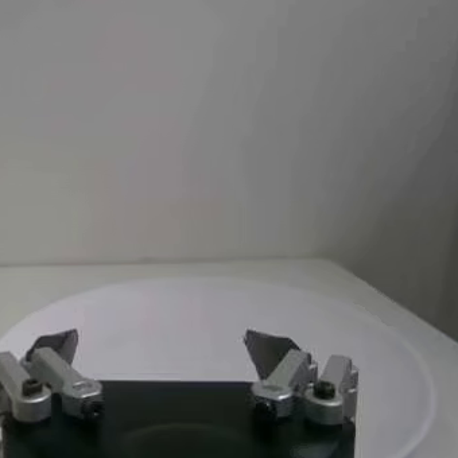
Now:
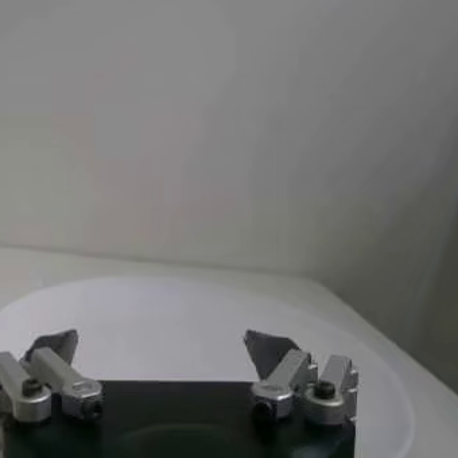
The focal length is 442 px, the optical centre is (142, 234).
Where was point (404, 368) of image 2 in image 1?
[425, 338]
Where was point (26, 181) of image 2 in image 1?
[24, 198]
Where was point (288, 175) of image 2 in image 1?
[285, 157]
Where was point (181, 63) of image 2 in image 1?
[161, 60]
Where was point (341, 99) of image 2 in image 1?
[328, 72]
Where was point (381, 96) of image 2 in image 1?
[369, 63]
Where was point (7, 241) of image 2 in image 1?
[14, 260]
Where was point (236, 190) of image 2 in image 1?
[234, 179]
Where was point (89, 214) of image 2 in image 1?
[91, 223]
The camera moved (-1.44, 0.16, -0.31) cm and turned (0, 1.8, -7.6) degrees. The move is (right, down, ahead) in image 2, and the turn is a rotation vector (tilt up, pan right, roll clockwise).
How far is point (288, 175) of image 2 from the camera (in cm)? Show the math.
Same point in image 1: (285, 157)
Lens distortion: small
Without the rotation = (285, 157) rotated by (0, -1.8, 7.6) degrees = (279, 176)
Shift in x = 279 - 288 = -9 px, too small to triangulate
Depth by eye ≈ 64.2 cm
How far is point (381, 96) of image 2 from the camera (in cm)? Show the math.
Same point in image 1: (369, 63)
Lens distortion: small
Without the rotation = (369, 63) rotated by (0, -1.8, 7.6) degrees = (372, 96)
Shift in x = 372 - 381 = -9 px, too small to triangulate
Depth by eye ≈ 61.5 cm
